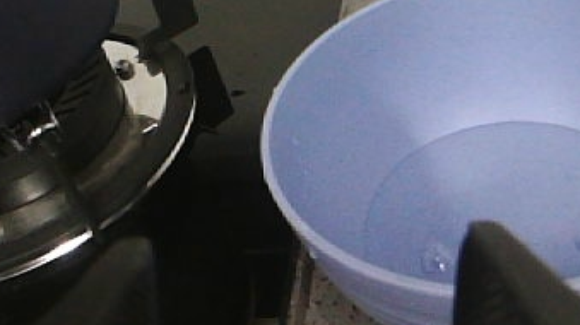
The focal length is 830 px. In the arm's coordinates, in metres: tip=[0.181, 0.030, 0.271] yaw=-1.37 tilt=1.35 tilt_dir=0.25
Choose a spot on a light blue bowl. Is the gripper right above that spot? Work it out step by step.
Light blue bowl: pixel (577, 106)
Where the gripper would land: below the picture
Offset right in the picture ≈ 0.077 m
Offset up in the picture ≈ 0.175 m
Picture right, in the arm's axes = (cos(yaw), sin(yaw)) = (cos(-1.37), sin(-1.37)) = (0.199, -0.980)
Picture up, in the arm's axes = (-sin(yaw), cos(yaw)) = (0.980, 0.199)
Move = offset right × picture right + offset up × picture up = 0.077 × (0.199, -0.980) + 0.175 × (0.980, 0.199) = (0.187, -0.041) m
Goal = tip + move = (0.181, 0.030) + (0.187, -0.041) = (0.368, -0.011) m
Length of the move = √(0.187² + (-0.041)²) = 0.191 m
Lined up (within 0.02 m)? 0.191 ≥ 0.02, so no
